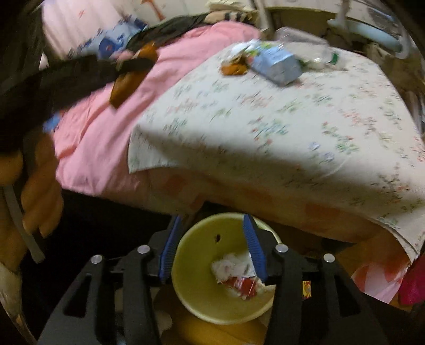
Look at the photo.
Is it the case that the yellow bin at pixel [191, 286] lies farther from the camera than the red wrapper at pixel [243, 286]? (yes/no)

No.

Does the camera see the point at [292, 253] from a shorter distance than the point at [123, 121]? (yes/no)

Yes.

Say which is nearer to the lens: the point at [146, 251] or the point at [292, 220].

The point at [146, 251].

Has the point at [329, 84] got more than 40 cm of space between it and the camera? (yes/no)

No.

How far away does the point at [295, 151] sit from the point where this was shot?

14.0 cm.

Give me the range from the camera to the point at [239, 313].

25.1 cm.

